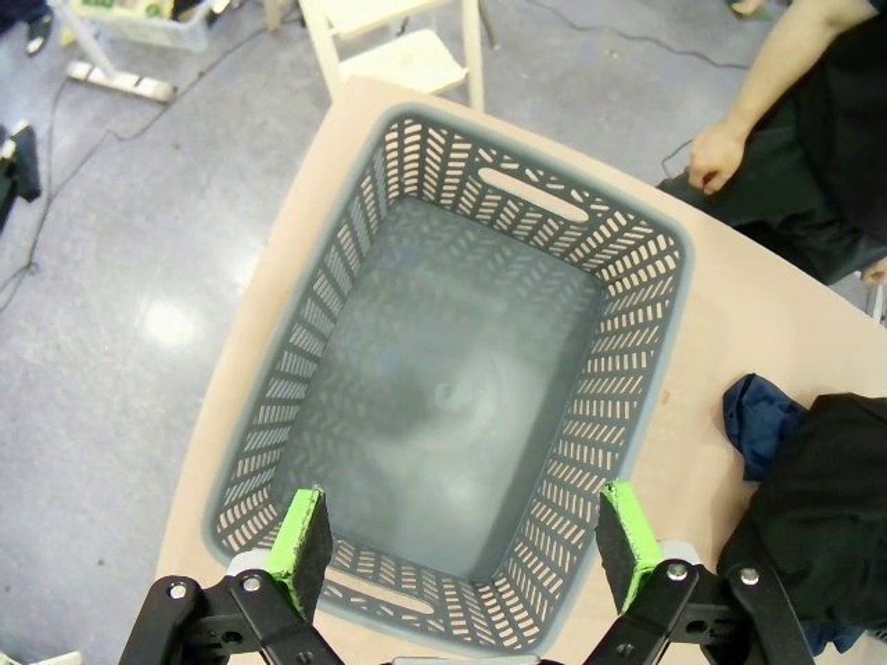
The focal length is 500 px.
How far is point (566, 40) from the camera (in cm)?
143.8
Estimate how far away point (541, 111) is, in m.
1.391
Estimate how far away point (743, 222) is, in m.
0.667
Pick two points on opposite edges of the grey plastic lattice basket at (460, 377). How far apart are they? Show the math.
Actual span ≈ 22.4 cm
Edge pixels: (285, 319), (631, 462)
Span in the image = √((631 - 285)² + (462 - 319)²) = 374 px
